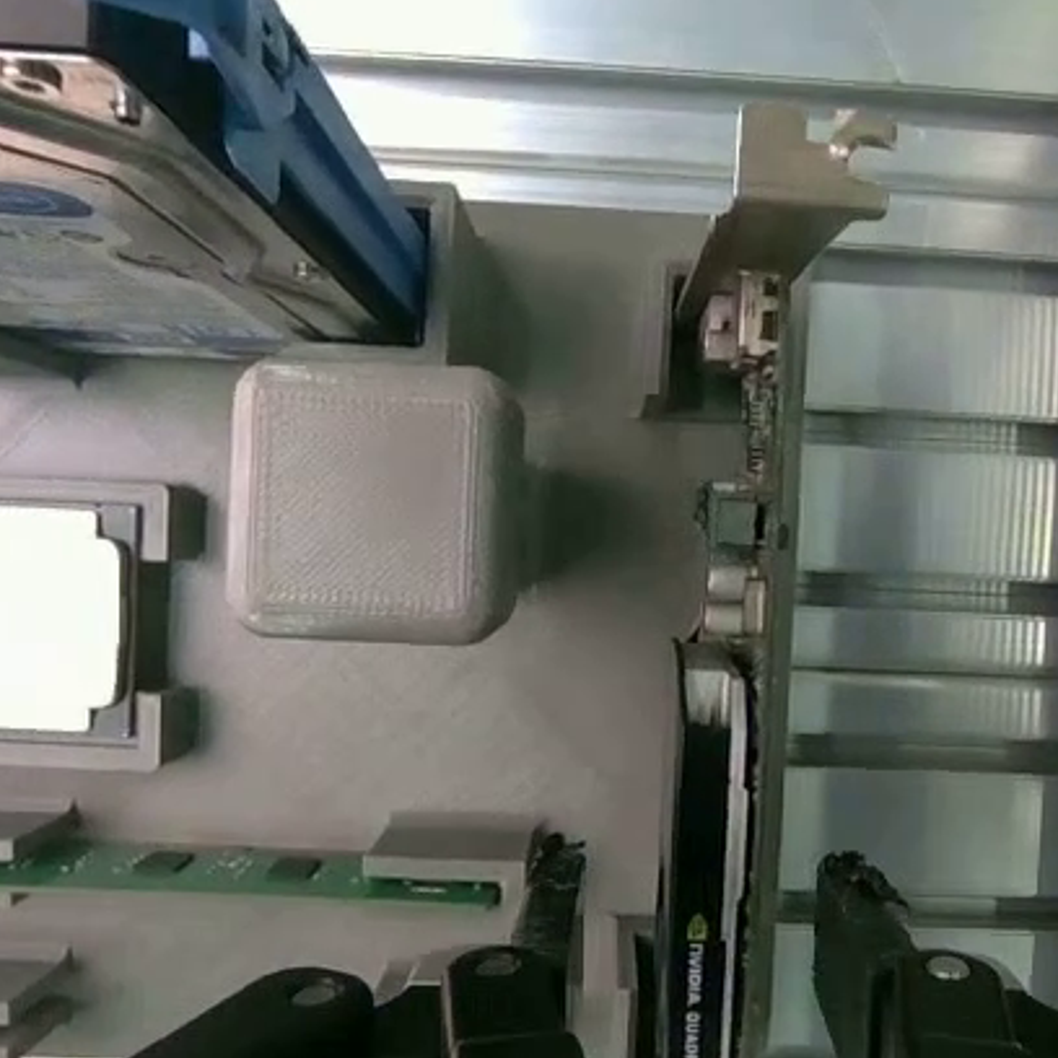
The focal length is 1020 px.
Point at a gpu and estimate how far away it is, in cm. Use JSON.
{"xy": [742, 589], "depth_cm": 17.6}
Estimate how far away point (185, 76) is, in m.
0.102
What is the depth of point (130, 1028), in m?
0.243
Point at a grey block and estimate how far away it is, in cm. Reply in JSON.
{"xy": [377, 493], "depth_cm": 10.2}
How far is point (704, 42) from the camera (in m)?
0.247
